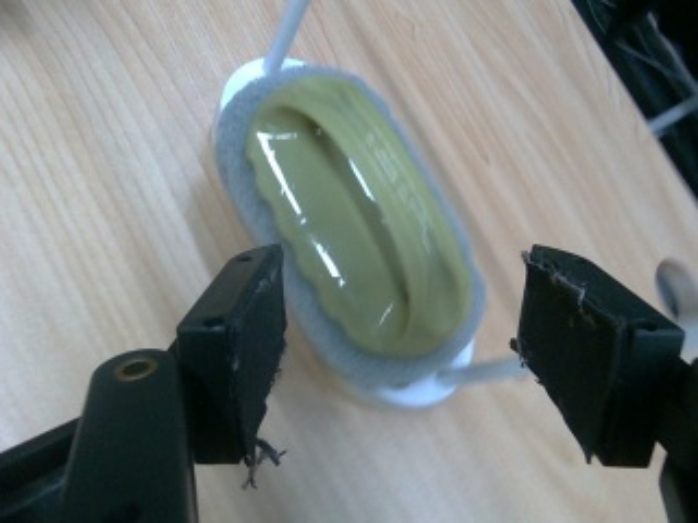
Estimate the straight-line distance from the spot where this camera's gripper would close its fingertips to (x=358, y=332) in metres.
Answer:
0.07

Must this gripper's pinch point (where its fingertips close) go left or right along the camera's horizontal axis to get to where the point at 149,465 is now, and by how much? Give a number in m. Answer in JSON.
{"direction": "left", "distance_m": 0.032}

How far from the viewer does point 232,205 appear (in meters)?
0.21

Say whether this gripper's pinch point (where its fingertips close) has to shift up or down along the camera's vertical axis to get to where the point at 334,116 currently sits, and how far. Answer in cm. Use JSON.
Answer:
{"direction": "up", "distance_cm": 5.8}

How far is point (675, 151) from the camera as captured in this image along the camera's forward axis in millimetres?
1596

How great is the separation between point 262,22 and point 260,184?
0.12 meters

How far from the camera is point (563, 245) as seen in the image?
297 mm

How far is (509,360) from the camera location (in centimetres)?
16.4

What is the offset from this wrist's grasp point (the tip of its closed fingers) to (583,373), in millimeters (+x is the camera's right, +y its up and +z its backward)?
(28, -12, 36)

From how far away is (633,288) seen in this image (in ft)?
1.03

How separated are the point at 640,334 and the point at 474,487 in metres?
0.18

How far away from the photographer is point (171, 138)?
21.1 centimetres

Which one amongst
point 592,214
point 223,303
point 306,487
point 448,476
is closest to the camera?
point 223,303

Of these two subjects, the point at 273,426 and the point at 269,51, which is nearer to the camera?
the point at 273,426

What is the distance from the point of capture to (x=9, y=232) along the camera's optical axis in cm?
17.4

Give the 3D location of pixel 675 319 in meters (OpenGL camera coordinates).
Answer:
(0.226, -0.040, -0.323)

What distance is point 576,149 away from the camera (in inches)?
13.12

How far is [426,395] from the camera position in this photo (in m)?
0.22

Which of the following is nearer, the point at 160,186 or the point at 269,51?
the point at 160,186

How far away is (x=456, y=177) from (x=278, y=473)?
0.607ft

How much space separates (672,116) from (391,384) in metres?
1.68

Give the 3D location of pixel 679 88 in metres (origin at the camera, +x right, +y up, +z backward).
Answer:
(1.197, 0.629, -1.683)

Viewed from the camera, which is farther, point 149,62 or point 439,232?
point 149,62

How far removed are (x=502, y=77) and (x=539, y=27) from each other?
0.253ft

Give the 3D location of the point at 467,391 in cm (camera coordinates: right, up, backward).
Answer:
(5.9, -6.4, -23.5)

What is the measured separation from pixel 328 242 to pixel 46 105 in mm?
130

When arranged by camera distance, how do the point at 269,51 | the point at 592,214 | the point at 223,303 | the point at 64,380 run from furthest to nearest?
1. the point at 592,214
2. the point at 269,51
3. the point at 64,380
4. the point at 223,303
